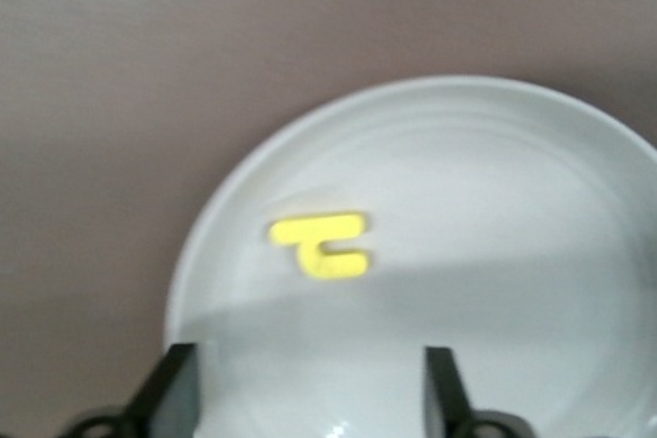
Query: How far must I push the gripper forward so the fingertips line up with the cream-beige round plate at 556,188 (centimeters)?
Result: About 5.7 cm.
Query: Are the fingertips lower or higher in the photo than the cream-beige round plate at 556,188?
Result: The fingertips are lower in the photo.
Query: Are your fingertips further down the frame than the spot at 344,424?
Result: No.
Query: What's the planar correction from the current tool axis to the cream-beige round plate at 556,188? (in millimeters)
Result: Go 83 mm right and 42 mm up.
